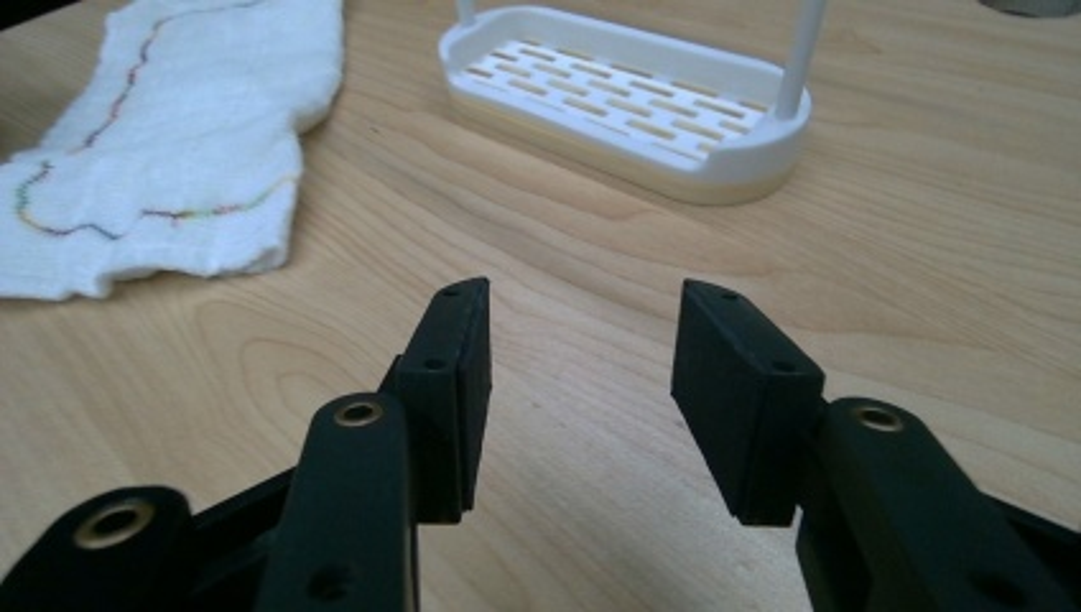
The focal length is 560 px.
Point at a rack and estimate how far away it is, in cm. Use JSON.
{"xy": [625, 98], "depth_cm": 23.5}
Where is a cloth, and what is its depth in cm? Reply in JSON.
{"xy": [164, 141], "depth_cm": 24.8}
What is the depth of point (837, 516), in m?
0.07
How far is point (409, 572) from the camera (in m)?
0.05
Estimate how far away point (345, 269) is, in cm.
20.3
